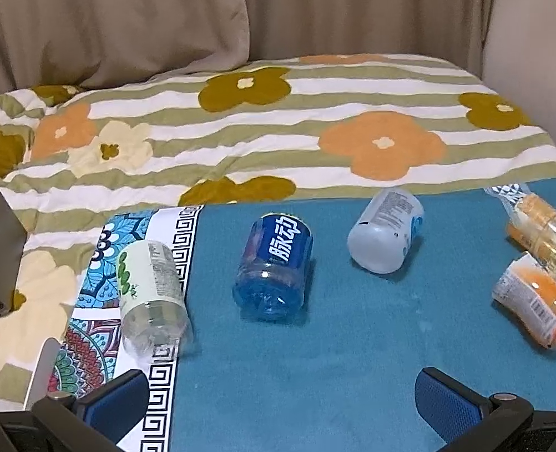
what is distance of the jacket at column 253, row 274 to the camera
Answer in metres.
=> Not in this picture
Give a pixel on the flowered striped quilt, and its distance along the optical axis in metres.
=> column 234, row 137, 1.030 meters
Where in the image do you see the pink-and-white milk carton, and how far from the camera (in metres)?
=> Not in the image
